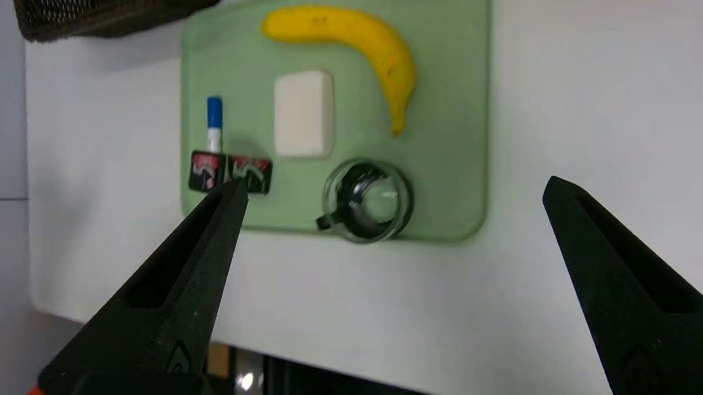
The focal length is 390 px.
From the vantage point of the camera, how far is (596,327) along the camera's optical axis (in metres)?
0.09

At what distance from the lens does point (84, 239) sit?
0.63 metres

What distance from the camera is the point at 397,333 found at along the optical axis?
374 millimetres

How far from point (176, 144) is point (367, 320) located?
34.4cm

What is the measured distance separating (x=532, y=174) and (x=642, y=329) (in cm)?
26.9

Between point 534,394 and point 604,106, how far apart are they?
0.24m

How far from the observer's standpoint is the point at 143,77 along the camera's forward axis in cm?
55.9

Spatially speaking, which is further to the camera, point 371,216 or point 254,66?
point 254,66

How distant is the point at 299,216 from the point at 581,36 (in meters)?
0.31

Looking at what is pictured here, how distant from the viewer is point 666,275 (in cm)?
7.7

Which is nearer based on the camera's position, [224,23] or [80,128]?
[224,23]

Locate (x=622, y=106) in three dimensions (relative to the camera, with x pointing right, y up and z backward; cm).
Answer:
(20.6, 6.9, -29.0)

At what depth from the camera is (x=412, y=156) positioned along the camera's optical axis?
367mm

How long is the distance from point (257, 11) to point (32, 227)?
0.59 meters

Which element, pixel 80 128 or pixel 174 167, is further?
pixel 80 128

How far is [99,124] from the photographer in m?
0.61

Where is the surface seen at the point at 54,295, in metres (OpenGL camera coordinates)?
(-0.509, -0.169, -0.669)

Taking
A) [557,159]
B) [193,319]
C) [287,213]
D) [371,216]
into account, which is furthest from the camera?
[287,213]

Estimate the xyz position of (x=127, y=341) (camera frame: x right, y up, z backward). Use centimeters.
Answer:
(-3.8, -2.4, -6.6)

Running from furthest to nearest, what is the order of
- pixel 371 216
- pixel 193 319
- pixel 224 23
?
pixel 224 23 > pixel 371 216 > pixel 193 319

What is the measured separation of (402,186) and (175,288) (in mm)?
281

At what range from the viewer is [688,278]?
0.881 ft

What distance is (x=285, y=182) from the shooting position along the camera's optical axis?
43.6cm
